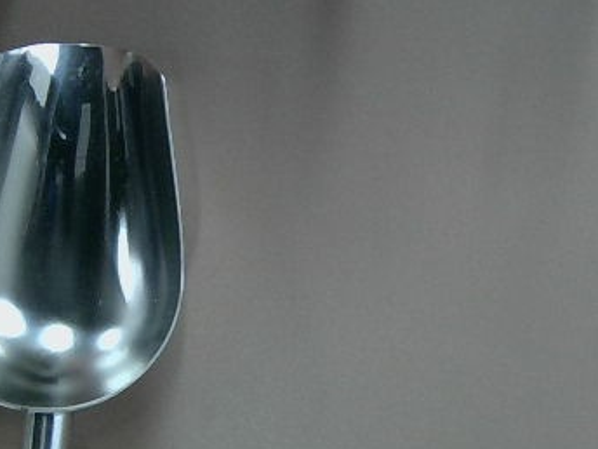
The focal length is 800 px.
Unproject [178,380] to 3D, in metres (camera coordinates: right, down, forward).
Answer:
(-0.053, 0.069, 0.353)

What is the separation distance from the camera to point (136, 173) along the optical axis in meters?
0.326

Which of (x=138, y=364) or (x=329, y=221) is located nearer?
(x=138, y=364)

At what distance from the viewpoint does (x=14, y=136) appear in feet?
1.046

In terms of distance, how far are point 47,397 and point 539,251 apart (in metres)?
0.215

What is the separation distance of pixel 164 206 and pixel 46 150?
5.0cm

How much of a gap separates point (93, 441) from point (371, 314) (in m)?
0.134

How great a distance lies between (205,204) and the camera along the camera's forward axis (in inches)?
13.78

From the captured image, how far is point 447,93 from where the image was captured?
0.349 meters

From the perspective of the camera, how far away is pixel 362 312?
35.4 centimetres

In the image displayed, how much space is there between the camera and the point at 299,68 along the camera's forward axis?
0.347m

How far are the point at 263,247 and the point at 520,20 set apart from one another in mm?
149

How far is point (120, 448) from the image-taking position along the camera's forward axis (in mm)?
354

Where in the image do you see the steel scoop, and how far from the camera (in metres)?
(56, 261), 0.317 metres

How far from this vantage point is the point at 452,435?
358 mm

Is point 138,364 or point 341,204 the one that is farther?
point 341,204

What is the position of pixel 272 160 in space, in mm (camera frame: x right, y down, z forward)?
(-12, -27, 349)
